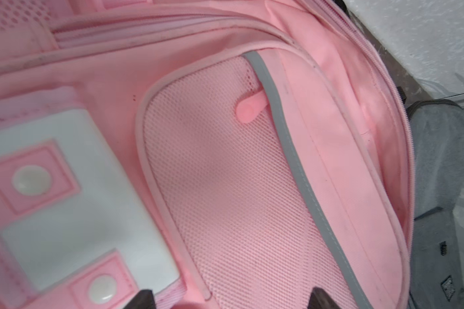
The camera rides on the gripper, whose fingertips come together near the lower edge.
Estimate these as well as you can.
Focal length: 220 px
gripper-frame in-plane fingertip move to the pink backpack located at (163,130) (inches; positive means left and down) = (1.5, -2.0)
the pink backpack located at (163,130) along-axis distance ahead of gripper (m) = 0.061
